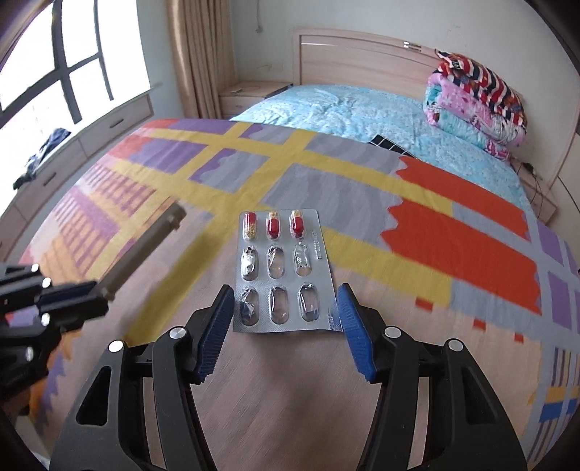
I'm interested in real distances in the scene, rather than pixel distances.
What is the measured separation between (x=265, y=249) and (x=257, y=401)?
9.5 cm

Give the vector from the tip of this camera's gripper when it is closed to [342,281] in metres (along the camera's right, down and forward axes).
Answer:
(0.031, -0.009, 0.003)

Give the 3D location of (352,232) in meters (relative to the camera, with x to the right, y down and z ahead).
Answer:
(0.044, -0.003, 0.154)

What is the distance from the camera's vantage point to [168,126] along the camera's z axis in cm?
30.2

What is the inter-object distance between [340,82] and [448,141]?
0.981 metres

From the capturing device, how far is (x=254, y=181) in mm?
192

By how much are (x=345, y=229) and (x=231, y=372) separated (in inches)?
4.67

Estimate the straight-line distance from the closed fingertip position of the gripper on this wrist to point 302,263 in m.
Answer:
0.024

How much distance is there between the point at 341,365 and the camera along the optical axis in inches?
4.01

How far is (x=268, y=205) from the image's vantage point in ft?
0.568

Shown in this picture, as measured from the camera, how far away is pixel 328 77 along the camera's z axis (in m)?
1.376

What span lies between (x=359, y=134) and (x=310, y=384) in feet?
2.913

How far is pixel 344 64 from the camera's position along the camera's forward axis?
1245mm

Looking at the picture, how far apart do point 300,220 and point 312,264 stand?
3.4 cm

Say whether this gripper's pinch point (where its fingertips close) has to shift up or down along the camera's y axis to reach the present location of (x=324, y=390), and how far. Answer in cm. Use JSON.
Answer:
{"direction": "down", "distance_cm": 4.3}

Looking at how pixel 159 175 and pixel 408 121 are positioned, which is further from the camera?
pixel 408 121

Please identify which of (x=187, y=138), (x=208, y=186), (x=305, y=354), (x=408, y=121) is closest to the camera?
(x=305, y=354)

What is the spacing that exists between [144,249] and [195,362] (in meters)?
0.099

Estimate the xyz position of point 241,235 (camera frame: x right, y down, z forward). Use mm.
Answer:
(-34, -1, 157)

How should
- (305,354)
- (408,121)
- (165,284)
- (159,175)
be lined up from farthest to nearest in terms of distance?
(408,121) → (159,175) → (165,284) → (305,354)

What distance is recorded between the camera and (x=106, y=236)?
166 mm

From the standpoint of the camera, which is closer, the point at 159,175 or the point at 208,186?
the point at 208,186

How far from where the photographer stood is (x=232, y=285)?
0.439ft

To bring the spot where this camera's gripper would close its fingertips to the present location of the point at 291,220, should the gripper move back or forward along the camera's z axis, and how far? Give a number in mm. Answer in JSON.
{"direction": "forward", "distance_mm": 29}

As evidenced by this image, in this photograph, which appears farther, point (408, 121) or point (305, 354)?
point (408, 121)

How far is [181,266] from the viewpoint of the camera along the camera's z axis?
0.143 m

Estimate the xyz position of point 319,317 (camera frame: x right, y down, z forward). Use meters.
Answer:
(0.017, 0.045, 0.118)
